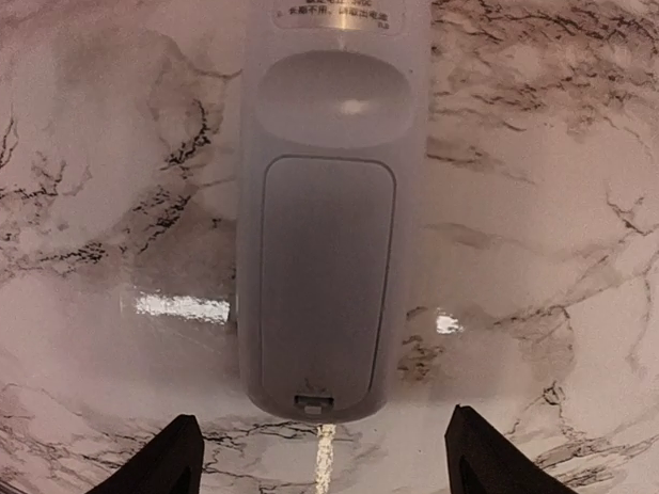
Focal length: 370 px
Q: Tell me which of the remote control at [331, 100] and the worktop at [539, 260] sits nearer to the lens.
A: remote control
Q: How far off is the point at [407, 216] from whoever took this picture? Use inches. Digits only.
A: 3.2
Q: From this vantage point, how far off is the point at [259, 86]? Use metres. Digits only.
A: 0.071
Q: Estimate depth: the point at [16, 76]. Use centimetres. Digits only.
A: 8.6
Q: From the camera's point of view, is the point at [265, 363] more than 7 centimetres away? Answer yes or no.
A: yes
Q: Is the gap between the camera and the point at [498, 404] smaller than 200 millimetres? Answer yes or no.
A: yes
